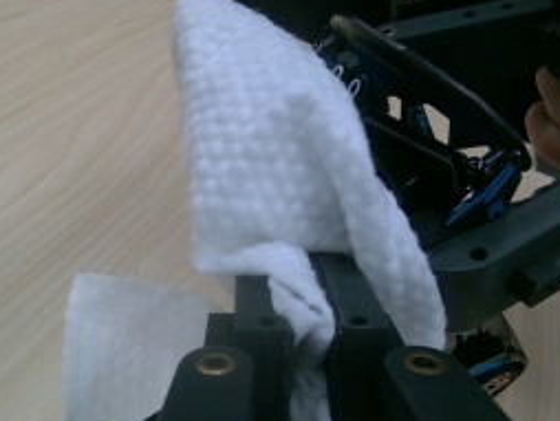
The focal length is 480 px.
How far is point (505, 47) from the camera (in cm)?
13.9
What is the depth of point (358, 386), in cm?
7.8
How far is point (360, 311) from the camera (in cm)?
8.1
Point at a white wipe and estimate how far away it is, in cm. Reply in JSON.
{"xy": [276, 159], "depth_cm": 9.9}
